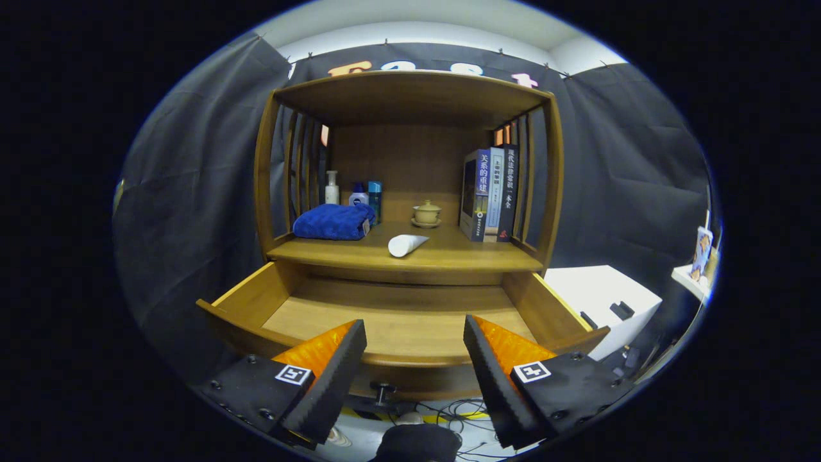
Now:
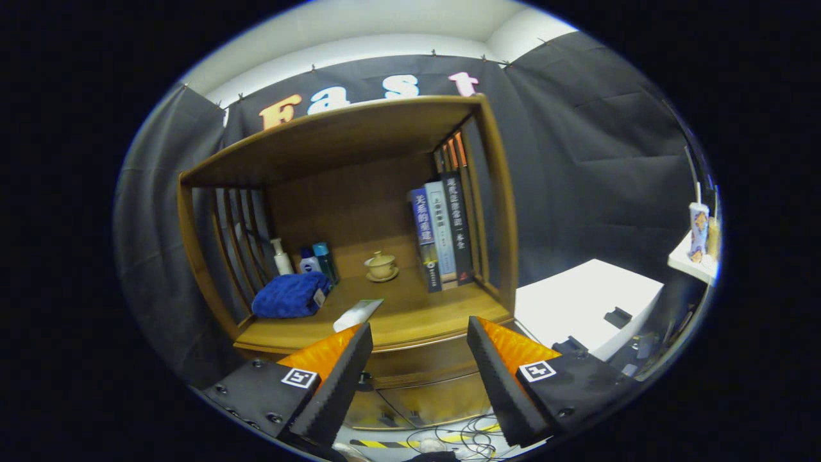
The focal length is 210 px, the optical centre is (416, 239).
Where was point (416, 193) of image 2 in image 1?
[482, 152]
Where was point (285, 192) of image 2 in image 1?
[352, 134]
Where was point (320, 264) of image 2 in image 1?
[370, 200]
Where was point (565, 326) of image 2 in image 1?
[580, 302]
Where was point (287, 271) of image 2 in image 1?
[334, 201]
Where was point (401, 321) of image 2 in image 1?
[446, 253]
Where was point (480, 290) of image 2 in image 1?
[516, 247]
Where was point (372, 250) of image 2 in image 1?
[421, 199]
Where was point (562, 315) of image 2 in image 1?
[577, 295]
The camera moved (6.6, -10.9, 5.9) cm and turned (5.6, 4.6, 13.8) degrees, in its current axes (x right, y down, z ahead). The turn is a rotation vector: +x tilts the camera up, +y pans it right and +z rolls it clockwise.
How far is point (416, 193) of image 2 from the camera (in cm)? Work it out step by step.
In image 1: (482, 152)
Lens distortion: too large to triangulate
Estimated depth: about 41.1 cm
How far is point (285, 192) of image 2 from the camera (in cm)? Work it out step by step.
In image 1: (352, 134)
Lens distortion: too large to triangulate
Estimated depth: about 56.3 cm
